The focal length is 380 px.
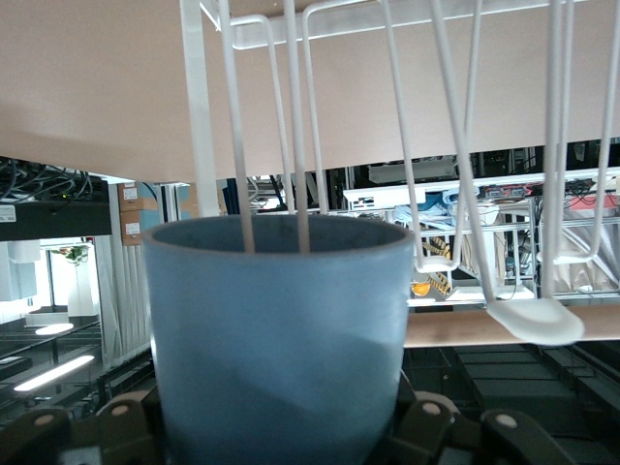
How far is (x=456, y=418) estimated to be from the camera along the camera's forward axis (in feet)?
0.346

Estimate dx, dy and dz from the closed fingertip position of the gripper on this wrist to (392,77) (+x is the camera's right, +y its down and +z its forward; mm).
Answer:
(76, -194, 145)

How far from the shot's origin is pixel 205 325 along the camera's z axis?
7.6cm

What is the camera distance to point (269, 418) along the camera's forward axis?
0.258 ft

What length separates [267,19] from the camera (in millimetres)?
216

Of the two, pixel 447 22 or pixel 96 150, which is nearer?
pixel 447 22

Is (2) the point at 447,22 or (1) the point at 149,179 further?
(1) the point at 149,179

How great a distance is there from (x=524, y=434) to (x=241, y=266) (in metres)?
0.087

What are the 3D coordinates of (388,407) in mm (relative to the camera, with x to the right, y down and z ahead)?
(19, 43, 95)

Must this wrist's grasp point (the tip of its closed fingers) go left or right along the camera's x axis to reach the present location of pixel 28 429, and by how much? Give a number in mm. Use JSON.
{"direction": "left", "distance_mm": 64}

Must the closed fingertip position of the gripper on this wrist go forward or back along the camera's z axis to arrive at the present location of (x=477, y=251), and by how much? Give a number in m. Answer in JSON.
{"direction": "forward", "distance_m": 0.027}

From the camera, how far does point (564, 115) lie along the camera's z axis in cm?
44.5

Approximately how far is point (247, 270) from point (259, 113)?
1.190ft

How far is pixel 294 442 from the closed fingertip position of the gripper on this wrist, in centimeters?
8.6

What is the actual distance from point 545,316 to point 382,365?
0.095 m

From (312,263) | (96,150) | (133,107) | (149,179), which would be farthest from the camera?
(149,179)

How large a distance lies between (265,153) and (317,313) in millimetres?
576

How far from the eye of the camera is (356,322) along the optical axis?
79 mm

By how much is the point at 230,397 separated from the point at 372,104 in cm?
37.4

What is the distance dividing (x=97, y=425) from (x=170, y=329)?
0.145 feet

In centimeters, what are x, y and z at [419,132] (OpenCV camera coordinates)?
(15.6, -15.2, 54.6)

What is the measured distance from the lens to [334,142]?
57.7 cm

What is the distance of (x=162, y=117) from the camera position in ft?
1.280

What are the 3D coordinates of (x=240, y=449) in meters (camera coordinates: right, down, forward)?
(-0.016, 0.047, 0.082)

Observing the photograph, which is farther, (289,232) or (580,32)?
(580,32)

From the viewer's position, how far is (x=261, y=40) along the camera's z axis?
9.34 inches

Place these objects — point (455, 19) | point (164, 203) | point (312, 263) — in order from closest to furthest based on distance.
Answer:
point (312, 263) < point (455, 19) < point (164, 203)
